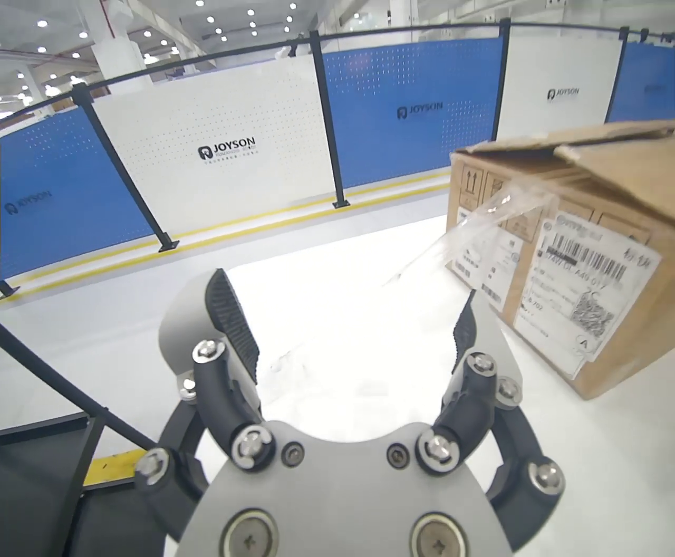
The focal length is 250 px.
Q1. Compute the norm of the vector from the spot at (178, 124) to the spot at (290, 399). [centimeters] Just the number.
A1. 206.9

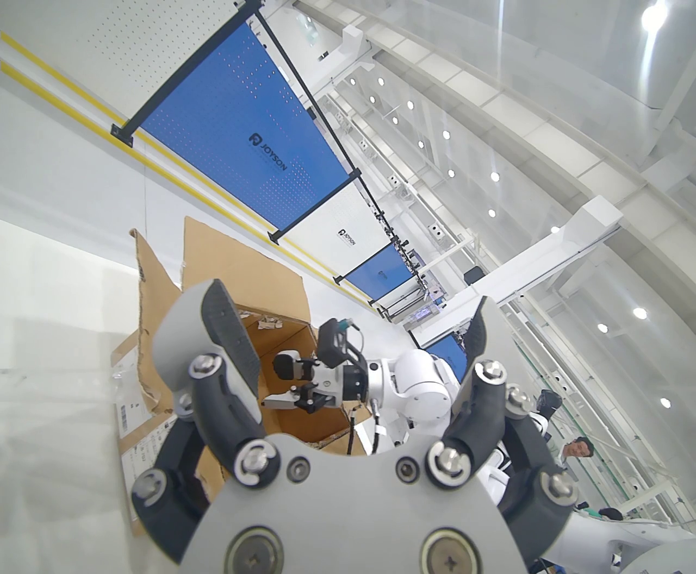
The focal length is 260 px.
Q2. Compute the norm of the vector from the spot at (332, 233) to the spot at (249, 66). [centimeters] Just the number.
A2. 183.4

